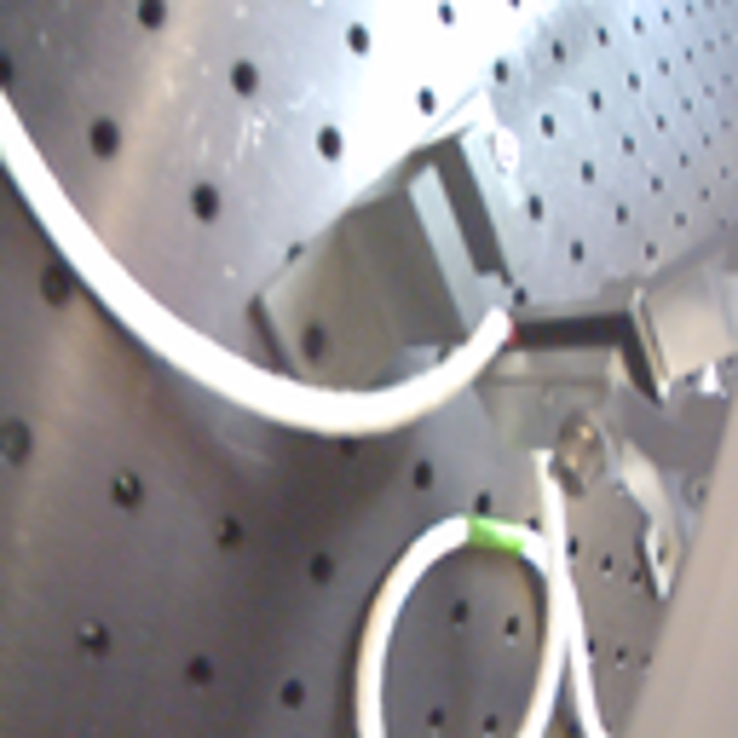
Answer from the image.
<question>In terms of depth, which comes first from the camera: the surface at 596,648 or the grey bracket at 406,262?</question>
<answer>The grey bracket at 406,262</answer>
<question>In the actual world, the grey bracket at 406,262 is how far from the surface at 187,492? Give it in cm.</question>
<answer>6.0 cm</answer>
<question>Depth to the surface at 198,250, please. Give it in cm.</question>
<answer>12.3 cm</answer>
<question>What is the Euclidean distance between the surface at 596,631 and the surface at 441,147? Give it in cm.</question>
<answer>15.0 cm</answer>
